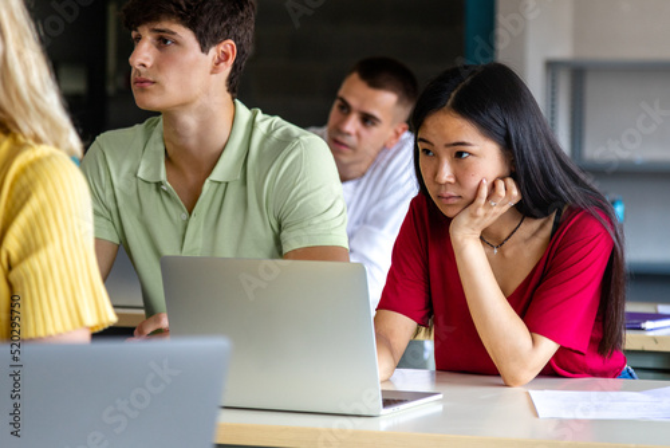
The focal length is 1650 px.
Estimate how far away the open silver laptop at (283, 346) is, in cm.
221.4
